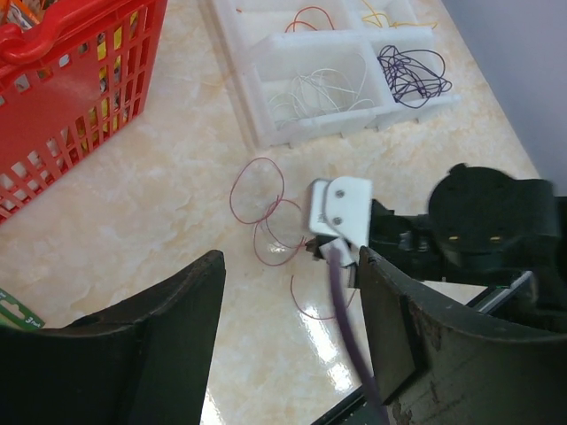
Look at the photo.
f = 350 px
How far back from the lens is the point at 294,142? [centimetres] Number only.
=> 49.0
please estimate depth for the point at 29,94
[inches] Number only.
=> 8.9
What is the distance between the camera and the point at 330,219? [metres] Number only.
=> 0.239
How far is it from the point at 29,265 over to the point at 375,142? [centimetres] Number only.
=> 48.4
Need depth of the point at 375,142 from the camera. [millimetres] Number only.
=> 554
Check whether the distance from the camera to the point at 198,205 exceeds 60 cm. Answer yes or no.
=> No.
